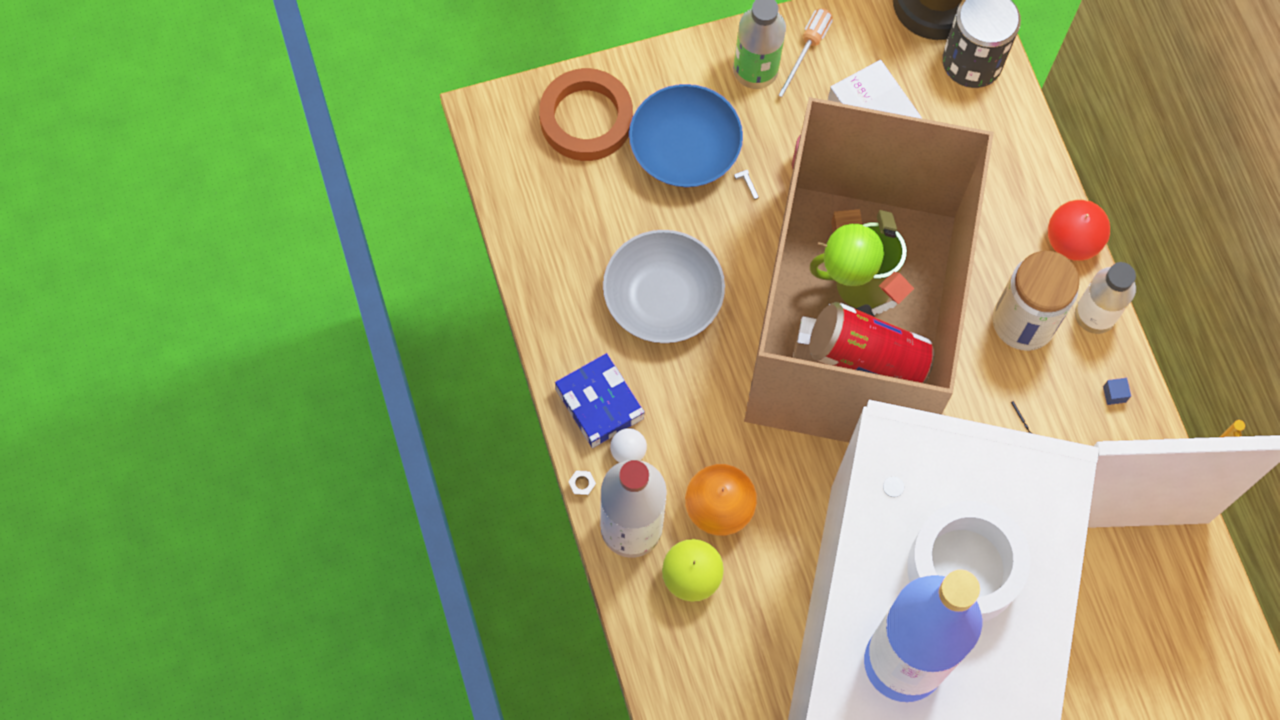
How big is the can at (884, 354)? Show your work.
True span ~ 13.4 cm
Opposite edges: (813, 326), (930, 372)
Span in pixels = sqrt((930 - 813)**2 + (372 - 326)**2) = 126 px
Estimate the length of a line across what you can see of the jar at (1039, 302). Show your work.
True span ~ 7.1 cm
Opposite edges: (1007, 283), (1064, 317)
Span in pixels = sqrt((1064 - 1007)**2 + (317 - 283)**2) = 66 px
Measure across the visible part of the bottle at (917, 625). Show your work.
True span ~ 7.3 cm
Opposite edges: (893, 603), (959, 663)
Span in pixels = sqrt((959 - 893)**2 + (663 - 603)**2) = 89 px
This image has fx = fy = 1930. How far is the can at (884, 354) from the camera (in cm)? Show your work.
Distance from the camera = focal length * true span / span in pixels = 1930 * 13.4 / 126 = 205.3 cm
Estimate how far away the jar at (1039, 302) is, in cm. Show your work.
Distance from the camera = focal length * true span / span in pixels = 1930 * 7.1 / 66 = 207.6 cm
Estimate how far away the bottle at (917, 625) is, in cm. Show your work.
Distance from the camera = focal length * true span / span in pixels = 1930 * 7.3 / 89 = 158.3 cm
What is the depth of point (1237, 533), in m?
2.612
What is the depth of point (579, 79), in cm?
227.9
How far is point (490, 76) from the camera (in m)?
3.013
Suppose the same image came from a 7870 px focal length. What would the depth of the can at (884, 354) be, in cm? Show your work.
Distance from the camera = focal length * true span / span in pixels = 7870 * 13.4 / 126 = 837.0 cm
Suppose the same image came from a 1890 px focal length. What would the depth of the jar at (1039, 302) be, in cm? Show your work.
Distance from the camera = focal length * true span / span in pixels = 1890 * 7.1 / 66 = 203.3 cm
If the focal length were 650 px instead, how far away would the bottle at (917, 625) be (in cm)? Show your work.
Distance from the camera = focal length * true span / span in pixels = 650 * 7.3 / 89 = 53.3 cm
